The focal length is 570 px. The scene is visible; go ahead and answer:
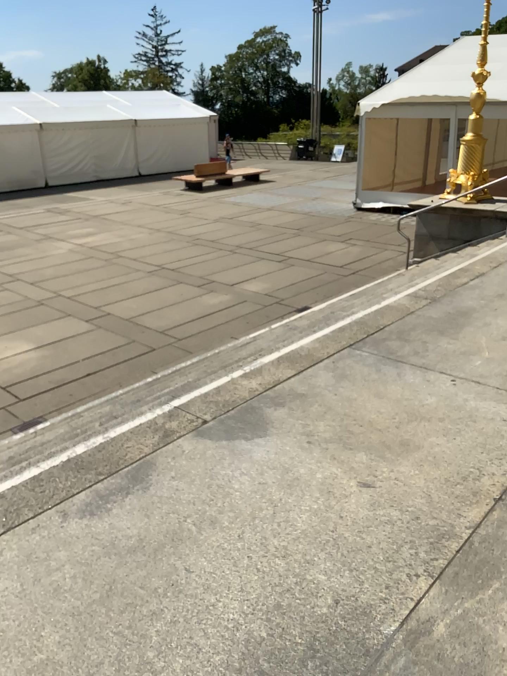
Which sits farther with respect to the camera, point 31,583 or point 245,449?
point 245,449

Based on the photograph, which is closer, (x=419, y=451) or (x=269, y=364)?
(x=419, y=451)

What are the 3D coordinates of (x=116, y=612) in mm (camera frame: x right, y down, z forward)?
(-442, 916, 1841)

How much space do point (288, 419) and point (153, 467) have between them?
0.76 meters

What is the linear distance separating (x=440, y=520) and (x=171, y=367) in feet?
6.41

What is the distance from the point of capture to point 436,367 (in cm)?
356

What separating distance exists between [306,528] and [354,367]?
1537mm

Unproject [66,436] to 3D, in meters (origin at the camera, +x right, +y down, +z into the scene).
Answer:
(-0.94, 0.53, 2.87)

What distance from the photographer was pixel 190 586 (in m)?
1.94

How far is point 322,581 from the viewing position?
195 centimetres

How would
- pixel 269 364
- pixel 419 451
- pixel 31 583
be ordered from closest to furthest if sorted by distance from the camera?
pixel 31 583 → pixel 419 451 → pixel 269 364

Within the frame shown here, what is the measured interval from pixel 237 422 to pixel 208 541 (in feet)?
2.95

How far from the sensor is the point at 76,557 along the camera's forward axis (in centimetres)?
209

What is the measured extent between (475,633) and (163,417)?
1.81 metres

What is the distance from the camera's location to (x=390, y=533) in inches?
85.0

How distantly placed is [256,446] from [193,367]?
1.01m

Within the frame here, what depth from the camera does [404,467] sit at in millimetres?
2551

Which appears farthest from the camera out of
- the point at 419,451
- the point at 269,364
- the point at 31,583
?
the point at 269,364

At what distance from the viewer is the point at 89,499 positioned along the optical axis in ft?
7.91

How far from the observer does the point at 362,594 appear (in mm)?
1888

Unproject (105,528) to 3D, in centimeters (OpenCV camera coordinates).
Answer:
(-58, 78, 223)

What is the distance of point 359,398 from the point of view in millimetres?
3174
